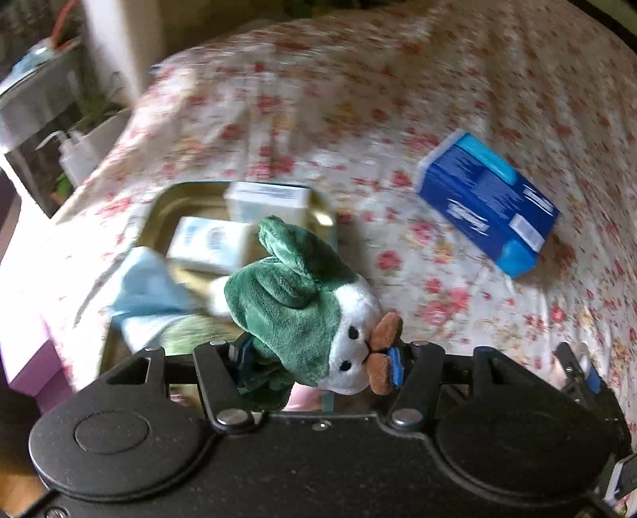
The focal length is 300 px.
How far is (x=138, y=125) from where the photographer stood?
1.154 ft

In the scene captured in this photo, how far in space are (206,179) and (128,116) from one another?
35.0cm

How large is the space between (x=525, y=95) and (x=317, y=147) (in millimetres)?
503

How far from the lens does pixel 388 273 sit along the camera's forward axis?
0.301 m

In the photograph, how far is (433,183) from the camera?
0.972 feet

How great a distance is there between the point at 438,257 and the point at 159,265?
27.8 centimetres

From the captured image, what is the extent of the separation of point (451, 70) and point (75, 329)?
727 millimetres

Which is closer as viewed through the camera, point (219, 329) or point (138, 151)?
point (219, 329)

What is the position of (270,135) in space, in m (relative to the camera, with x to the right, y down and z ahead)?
(-0.064, -0.155, 0.344)

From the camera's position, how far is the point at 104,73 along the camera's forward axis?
0.447m

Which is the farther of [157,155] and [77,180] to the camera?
[77,180]

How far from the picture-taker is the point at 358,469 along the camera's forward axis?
4.5cm

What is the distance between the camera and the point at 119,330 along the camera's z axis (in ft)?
0.732

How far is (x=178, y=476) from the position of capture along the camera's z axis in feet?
0.127

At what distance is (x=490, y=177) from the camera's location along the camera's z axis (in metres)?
0.274

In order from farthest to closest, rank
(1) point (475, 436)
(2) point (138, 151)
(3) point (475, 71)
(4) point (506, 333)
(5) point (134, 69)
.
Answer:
(3) point (475, 71), (5) point (134, 69), (2) point (138, 151), (4) point (506, 333), (1) point (475, 436)

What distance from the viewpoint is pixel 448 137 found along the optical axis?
0.391 meters

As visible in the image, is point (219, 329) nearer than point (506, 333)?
Yes

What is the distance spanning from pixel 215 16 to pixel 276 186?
1.474 ft

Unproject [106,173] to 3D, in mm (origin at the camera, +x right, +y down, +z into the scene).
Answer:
(-298, -120, 318)

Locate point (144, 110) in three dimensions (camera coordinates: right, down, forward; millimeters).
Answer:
(-267, -225, 348)

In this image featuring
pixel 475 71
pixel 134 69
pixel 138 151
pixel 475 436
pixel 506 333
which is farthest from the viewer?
pixel 475 71

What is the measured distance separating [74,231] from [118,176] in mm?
100
